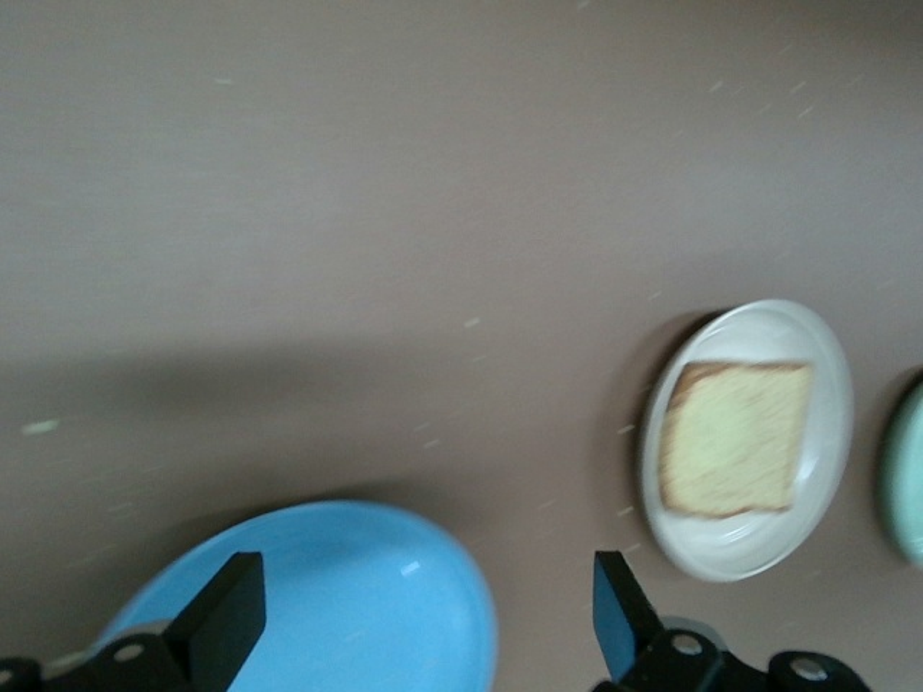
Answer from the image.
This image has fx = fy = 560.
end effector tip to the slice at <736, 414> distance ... 29.2 cm.
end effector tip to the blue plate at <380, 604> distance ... 16.5 cm.
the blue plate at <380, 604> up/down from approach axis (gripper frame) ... Down by 8.9 cm.
